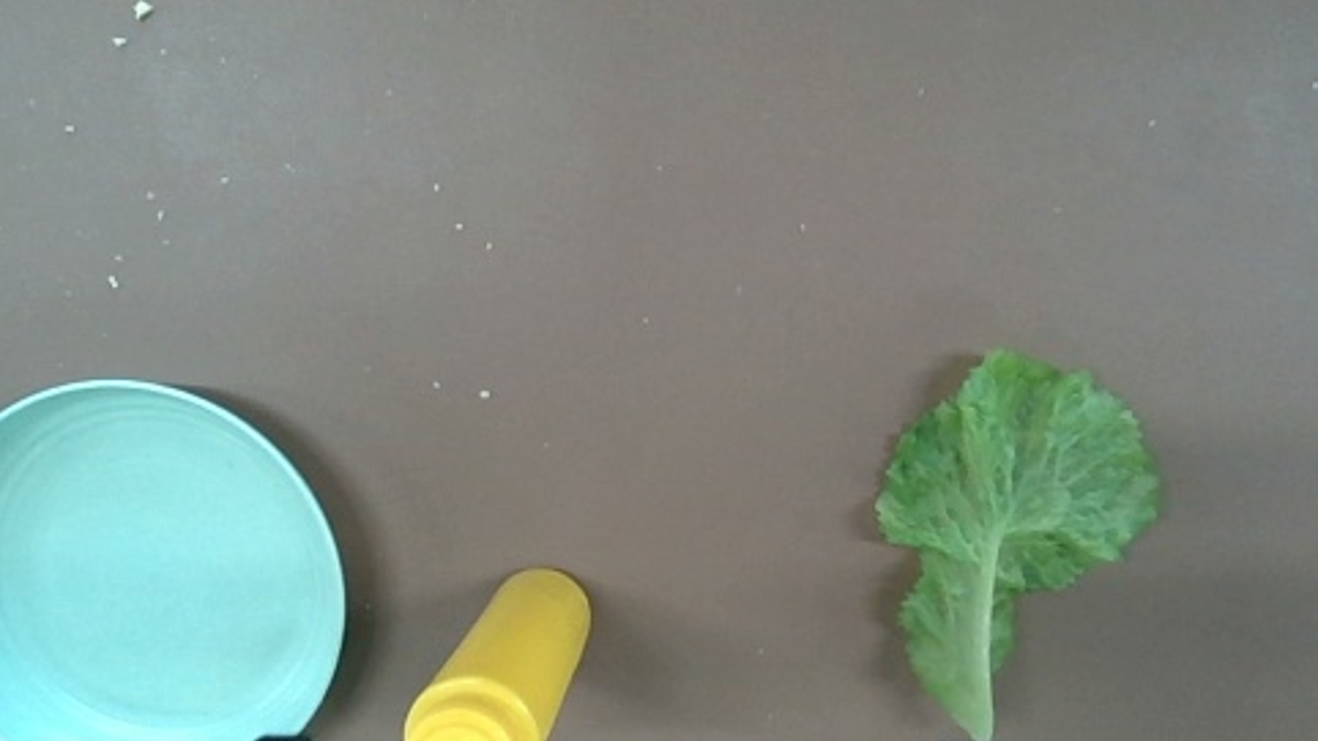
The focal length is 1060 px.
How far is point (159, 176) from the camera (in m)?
0.48
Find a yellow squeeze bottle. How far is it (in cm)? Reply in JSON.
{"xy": [482, 720], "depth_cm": 35.4}
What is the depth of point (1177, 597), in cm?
49.7
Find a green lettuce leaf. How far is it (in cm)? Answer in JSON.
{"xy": [1021, 485], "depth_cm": 47.1}
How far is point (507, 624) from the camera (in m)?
0.42
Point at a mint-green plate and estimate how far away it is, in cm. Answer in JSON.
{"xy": [129, 581], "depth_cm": 50.0}
